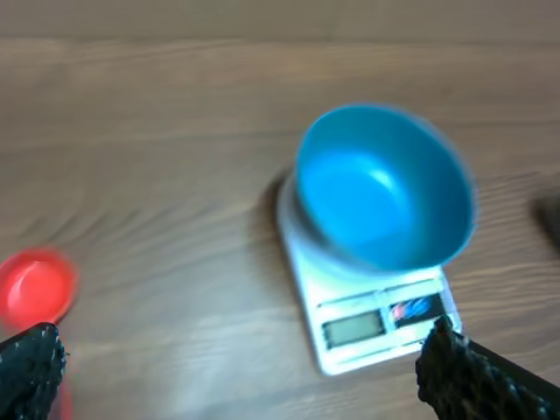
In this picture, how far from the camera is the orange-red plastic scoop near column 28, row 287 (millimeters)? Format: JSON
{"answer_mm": 301}
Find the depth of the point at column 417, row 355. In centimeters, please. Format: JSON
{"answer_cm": 38.4}
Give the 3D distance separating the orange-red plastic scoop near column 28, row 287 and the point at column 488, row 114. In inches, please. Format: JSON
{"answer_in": 24.6}
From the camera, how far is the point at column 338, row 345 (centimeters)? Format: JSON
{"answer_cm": 35.1}
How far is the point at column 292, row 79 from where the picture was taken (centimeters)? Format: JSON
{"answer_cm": 51.2}
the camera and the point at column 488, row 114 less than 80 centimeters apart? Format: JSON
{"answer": true}
